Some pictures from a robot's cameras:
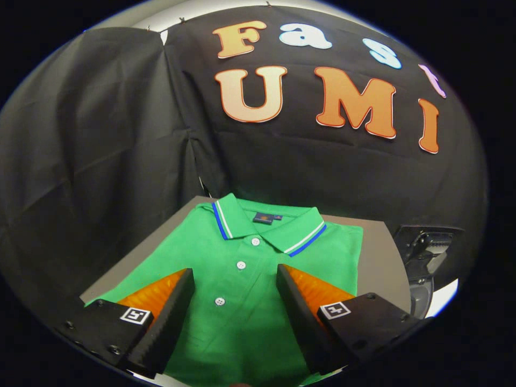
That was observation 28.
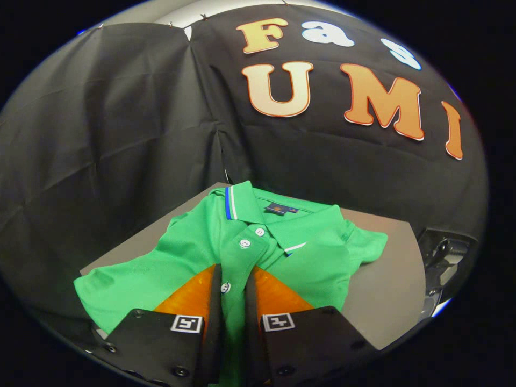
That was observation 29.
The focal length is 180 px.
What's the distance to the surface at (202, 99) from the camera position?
0.810 m.

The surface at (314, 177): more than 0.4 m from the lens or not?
Yep.

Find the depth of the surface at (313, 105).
0.667 m.

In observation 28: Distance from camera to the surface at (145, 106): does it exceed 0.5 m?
Yep.

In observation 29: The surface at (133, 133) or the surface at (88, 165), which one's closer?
The surface at (88, 165).

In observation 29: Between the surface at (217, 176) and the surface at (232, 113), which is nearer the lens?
The surface at (232, 113).

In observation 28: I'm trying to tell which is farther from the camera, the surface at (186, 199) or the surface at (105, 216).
The surface at (186, 199).

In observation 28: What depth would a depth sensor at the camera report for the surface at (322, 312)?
0.066 m.

